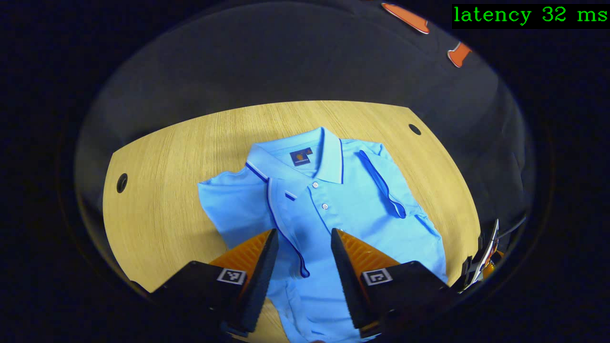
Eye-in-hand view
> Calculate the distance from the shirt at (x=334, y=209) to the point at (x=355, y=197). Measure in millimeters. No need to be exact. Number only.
42
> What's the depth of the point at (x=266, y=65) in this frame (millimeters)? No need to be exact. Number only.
218
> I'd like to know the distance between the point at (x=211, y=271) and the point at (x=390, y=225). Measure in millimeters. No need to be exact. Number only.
240
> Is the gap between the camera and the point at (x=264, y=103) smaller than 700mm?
Yes
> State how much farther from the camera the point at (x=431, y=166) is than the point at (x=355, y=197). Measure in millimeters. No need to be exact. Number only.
87
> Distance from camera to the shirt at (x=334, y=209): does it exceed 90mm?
Yes
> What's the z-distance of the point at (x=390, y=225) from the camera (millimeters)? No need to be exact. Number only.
201
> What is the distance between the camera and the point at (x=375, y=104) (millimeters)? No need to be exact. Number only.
422
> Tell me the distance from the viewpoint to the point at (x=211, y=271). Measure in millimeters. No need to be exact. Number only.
60
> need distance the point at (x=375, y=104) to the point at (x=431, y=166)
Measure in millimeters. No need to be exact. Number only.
286
